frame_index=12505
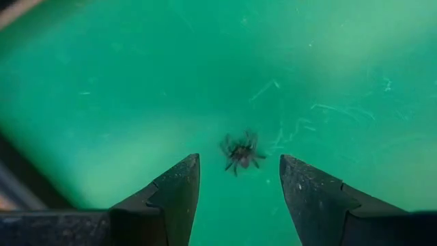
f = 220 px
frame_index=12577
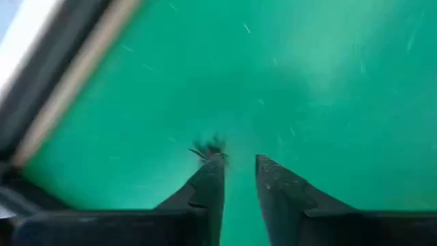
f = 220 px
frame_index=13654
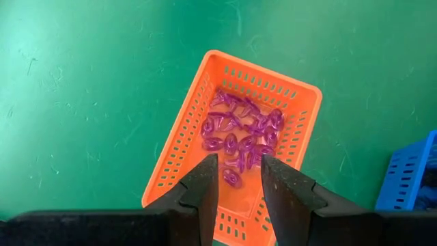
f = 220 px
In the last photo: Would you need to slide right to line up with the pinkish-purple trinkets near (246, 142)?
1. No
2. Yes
2
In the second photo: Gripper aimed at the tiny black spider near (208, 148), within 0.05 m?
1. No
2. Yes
2
